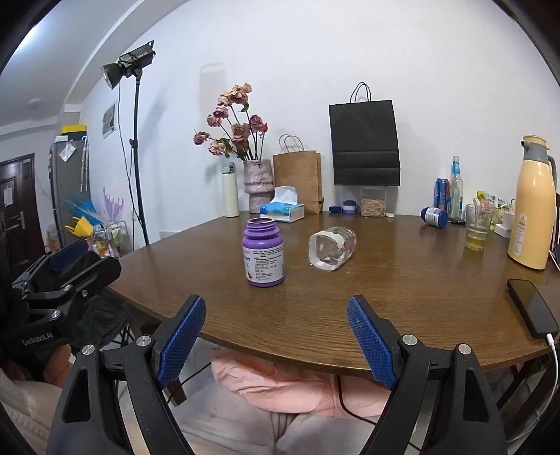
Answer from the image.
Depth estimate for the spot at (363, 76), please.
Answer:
67.8 centimetres.
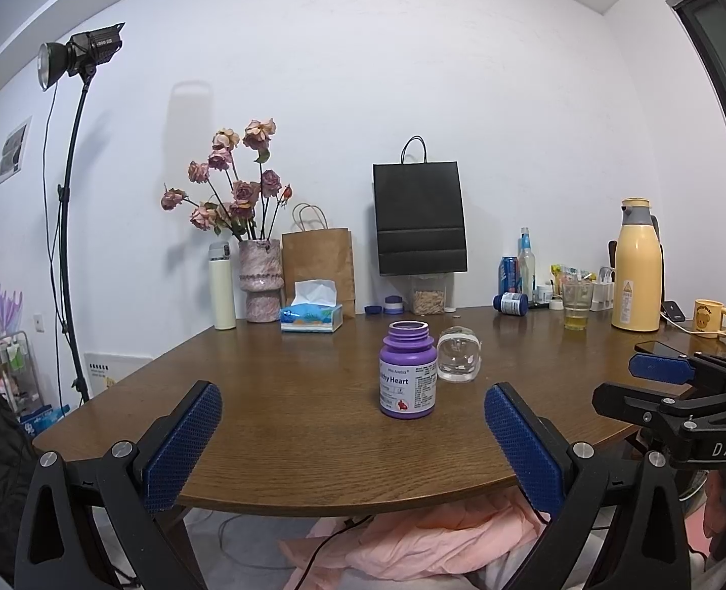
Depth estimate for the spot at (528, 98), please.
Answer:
94.0 centimetres.
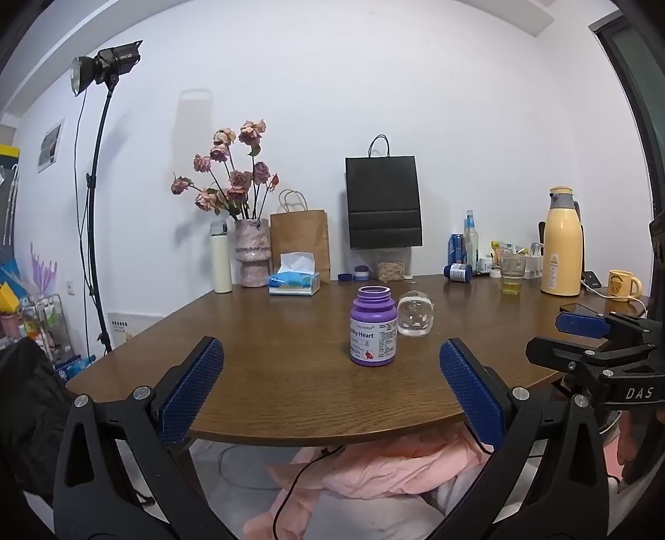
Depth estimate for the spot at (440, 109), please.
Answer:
92.7 centimetres.
